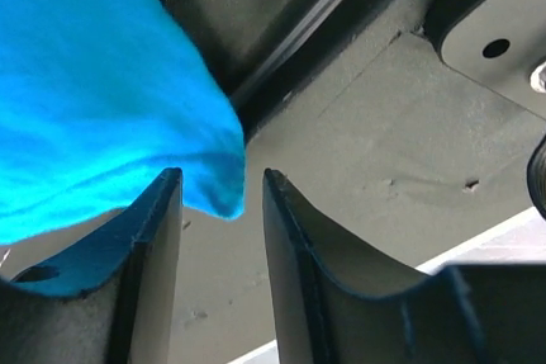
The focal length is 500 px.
Sideways, where's the turquoise cloth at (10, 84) compared to the fingertips?
(1) left by 5.4 cm (2) right by 5.4 cm
=> 1
What forward advance puts the fingertips level with the turquoise cloth, in cm?
=> 0.7 cm.
